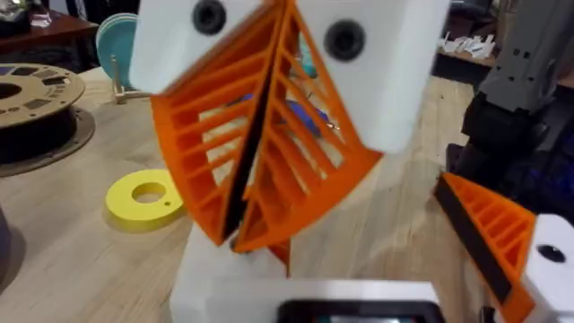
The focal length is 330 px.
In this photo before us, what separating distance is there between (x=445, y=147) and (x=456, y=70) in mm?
1336

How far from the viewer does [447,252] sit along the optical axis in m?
0.379

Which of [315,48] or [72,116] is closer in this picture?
[315,48]

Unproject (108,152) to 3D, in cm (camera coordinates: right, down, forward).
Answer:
(-24.4, -1.7, 45.5)

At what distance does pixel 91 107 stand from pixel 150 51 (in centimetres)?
50.8

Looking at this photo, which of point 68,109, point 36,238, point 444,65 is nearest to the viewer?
point 36,238

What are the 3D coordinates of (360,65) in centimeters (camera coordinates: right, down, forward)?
(2.4, -3.2, 10.4)

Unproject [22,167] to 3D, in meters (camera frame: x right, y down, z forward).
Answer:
(-0.324, 0.003, 0.404)

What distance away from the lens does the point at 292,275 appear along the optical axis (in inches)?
12.92

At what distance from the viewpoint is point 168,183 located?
0.395 m

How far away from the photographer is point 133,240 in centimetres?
34.0

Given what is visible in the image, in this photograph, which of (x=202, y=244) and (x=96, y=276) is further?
(x=96, y=276)

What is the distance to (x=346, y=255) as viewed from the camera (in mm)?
358

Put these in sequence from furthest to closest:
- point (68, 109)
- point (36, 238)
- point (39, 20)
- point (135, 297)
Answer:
point (39, 20) > point (68, 109) > point (36, 238) > point (135, 297)

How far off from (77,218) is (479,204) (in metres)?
0.378

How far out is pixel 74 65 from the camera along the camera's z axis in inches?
92.38

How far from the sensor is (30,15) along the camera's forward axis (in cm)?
121.0

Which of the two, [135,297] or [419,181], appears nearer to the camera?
[135,297]

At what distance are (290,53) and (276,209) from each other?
0.193 ft

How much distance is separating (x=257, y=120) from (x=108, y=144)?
1.377 feet

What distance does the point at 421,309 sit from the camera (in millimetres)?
100

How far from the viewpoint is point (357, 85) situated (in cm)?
10.7

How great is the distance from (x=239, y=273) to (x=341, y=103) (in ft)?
0.265
